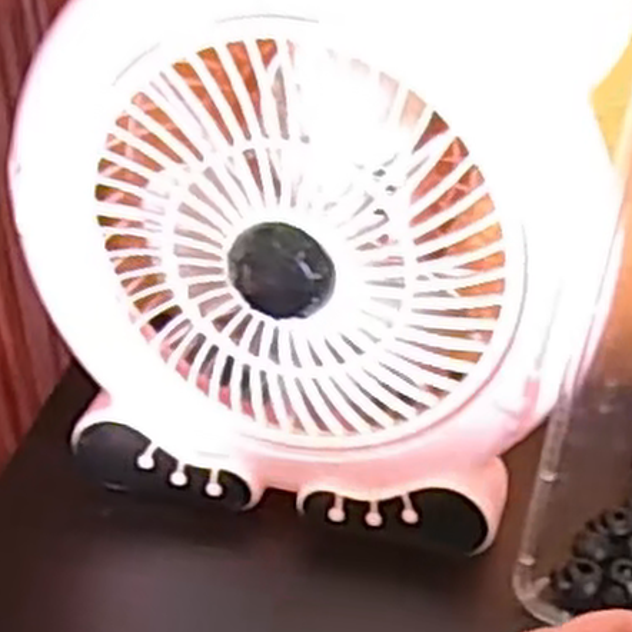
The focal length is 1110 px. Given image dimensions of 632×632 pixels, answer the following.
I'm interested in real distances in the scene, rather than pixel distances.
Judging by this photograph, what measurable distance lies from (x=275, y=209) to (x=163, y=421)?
0.129 metres

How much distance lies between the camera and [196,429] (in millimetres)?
502

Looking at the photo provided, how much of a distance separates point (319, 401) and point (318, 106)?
13.3 cm

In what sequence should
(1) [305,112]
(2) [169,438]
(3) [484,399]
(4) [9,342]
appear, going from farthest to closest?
(4) [9,342] > (2) [169,438] > (3) [484,399] > (1) [305,112]

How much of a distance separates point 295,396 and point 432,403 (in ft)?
0.201

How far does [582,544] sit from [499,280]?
13.4 centimetres

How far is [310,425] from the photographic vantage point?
49.1 cm

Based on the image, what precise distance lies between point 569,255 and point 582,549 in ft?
0.463

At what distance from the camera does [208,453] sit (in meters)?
0.504

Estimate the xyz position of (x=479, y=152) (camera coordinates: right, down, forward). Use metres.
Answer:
(0.060, -0.060, 0.410)

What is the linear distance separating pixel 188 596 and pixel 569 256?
28.6 centimetres

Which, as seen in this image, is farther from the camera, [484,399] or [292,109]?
[484,399]

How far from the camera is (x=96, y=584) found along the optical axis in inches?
21.02

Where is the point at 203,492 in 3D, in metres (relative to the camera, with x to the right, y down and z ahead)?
(-0.051, 0.081, 0.507)

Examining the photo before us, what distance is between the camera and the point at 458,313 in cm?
44.2

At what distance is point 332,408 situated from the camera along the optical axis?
485 mm

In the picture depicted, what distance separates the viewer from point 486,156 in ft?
1.349

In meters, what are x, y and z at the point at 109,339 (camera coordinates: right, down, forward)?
(-0.092, 0.011, 0.501)

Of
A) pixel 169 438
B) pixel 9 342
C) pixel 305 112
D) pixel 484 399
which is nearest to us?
pixel 305 112

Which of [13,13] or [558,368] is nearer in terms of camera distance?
[558,368]

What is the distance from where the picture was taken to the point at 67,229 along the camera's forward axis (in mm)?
480

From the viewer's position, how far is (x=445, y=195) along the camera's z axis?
422 millimetres

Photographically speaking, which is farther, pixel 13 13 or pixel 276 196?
pixel 13 13
